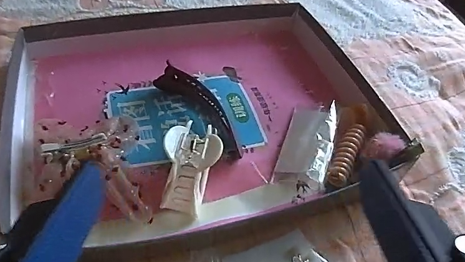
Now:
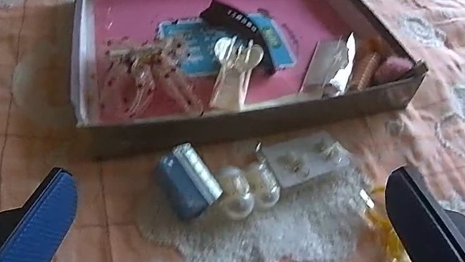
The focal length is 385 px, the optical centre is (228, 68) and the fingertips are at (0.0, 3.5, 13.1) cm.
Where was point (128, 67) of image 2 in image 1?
[62, 166]
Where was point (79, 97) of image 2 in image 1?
[9, 201]
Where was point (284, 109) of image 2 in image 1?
[249, 220]
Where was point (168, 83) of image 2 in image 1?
[109, 187]
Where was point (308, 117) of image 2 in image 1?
[279, 219]
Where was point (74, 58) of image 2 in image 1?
[3, 149]
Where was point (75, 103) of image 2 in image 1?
[2, 212]
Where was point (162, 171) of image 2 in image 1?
out of view
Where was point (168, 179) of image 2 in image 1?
out of view
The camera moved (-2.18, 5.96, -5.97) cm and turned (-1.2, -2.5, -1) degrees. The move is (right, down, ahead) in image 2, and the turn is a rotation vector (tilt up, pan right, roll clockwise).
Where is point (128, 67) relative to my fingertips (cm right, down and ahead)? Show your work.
In image 1: (62, 166)
Lens distortion: too large to triangulate
Estimated depth ~ 29.9 cm
Right of the camera = (x - centre x) * depth / focal length = (128 - 228) * 29.9 / 385 = -7.8 cm
Down from the camera = (y - centre y) * depth / focal length = (67 - 68) * 29.9 / 385 = -0.1 cm
Offset = (right, down, depth) - fingertips = (-7.8, -0.1, 29.9) - (0.0, 3.5, 13.1) = (-7.8, -3.6, 16.8) cm
Between the fingers? no
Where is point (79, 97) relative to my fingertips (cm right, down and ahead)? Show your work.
In image 1: (9, 201)
Lens distortion: too large to triangulate
Estimated depth ~ 27.2 cm
Right of the camera ~ -11.1 cm
Down from the camera ~ 2.2 cm
Offset = (right, down, depth) - fingertips = (-11.1, 2.2, 27.2) - (0.0, 3.5, 13.1) = (-11.1, -1.3, 14.1) cm
Between the fingers? no
